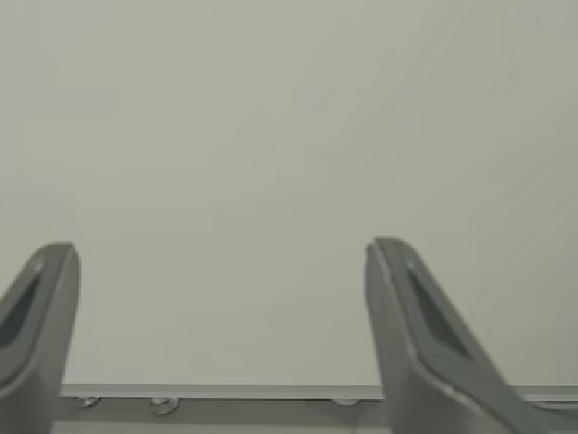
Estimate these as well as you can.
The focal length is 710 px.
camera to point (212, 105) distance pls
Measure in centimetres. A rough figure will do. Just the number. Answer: 70
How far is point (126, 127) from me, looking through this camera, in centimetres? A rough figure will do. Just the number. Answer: 72
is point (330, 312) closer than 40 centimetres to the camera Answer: no
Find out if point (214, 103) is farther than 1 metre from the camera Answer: no
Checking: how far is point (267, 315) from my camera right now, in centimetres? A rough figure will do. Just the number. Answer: 82
